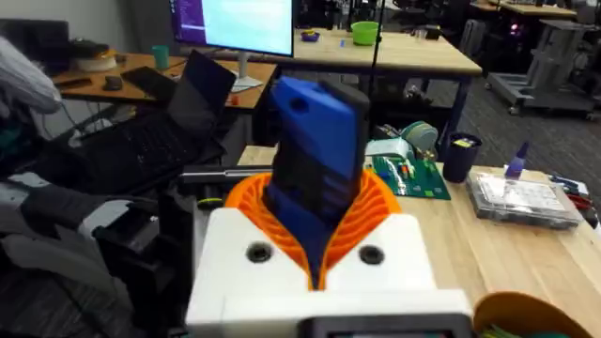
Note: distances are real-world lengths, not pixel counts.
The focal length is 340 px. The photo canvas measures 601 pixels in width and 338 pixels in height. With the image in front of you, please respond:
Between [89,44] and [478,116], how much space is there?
380.8cm

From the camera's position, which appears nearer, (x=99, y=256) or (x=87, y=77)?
(x=99, y=256)

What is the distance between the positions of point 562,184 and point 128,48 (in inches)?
152.77

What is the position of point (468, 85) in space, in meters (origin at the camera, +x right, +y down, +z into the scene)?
(1.174, -0.563, 2.463)

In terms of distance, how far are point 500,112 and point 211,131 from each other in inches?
165.54

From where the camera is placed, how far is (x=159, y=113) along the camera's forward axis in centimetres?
112.1

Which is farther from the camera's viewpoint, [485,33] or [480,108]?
[485,33]

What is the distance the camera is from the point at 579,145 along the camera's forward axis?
3400mm

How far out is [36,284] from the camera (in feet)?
5.89

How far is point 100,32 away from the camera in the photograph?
3180mm

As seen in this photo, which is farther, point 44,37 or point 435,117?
point 435,117

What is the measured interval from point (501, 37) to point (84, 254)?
21.322 feet

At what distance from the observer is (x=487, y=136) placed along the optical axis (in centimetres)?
350.3

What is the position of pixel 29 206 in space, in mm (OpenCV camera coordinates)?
(-317, 48, 396)

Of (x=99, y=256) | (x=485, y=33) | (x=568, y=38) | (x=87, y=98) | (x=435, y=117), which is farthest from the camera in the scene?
(x=485, y=33)

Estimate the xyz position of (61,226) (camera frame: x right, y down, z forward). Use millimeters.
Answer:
(-269, 69, 381)

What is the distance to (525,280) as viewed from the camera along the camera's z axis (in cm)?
58.1

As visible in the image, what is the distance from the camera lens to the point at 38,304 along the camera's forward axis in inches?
66.62

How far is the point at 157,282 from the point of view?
341 mm

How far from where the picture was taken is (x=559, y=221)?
2.278ft

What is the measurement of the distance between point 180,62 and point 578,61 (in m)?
5.15

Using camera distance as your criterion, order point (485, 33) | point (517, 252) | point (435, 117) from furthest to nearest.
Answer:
point (485, 33), point (435, 117), point (517, 252)

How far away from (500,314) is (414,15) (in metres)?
7.36
